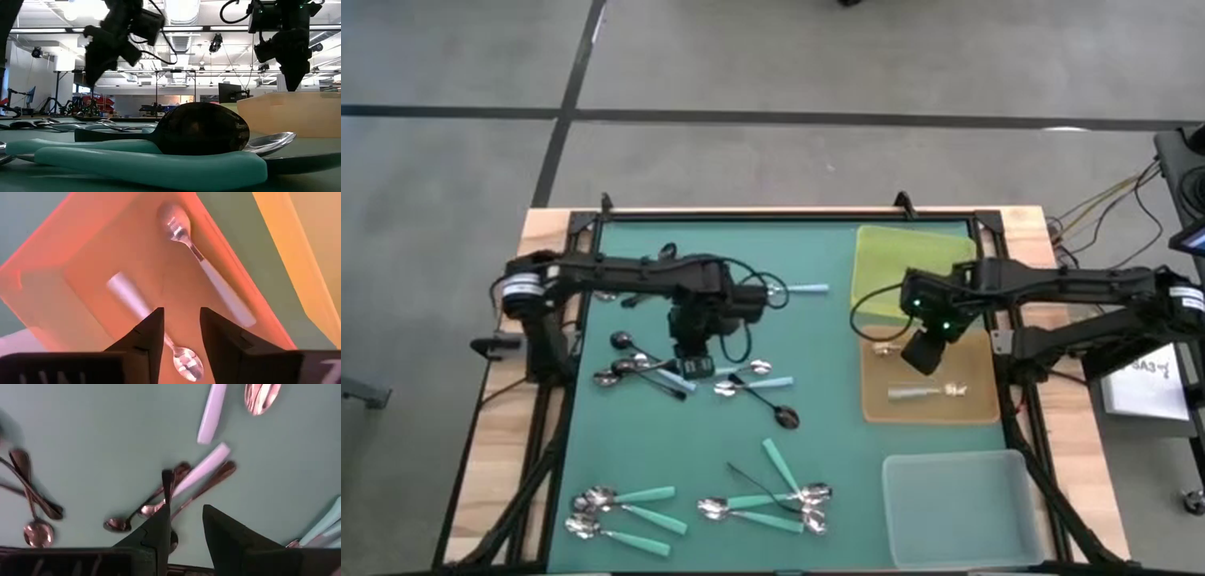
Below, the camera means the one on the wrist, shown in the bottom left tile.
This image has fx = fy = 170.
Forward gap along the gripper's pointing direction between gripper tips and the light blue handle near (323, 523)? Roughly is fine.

0.14 m

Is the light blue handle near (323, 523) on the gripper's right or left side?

Right

